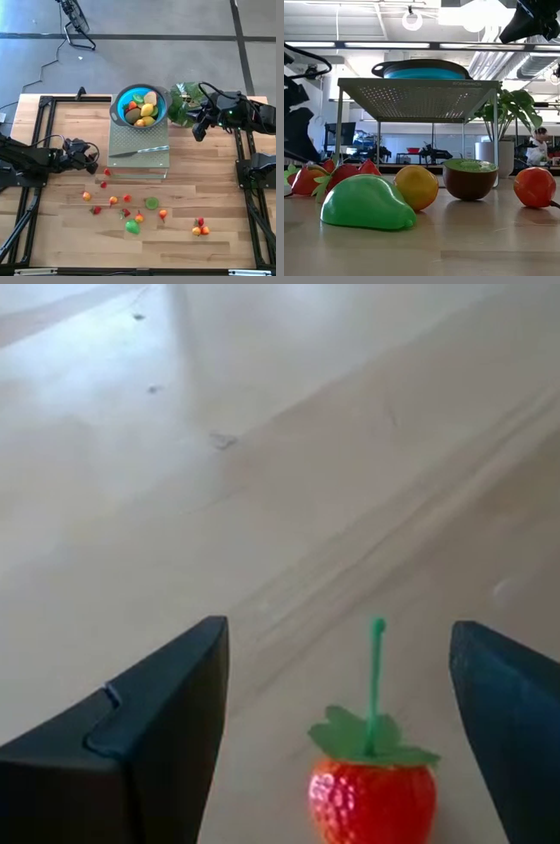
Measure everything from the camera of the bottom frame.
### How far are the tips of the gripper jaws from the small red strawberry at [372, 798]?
0.03 meters in a straight line.

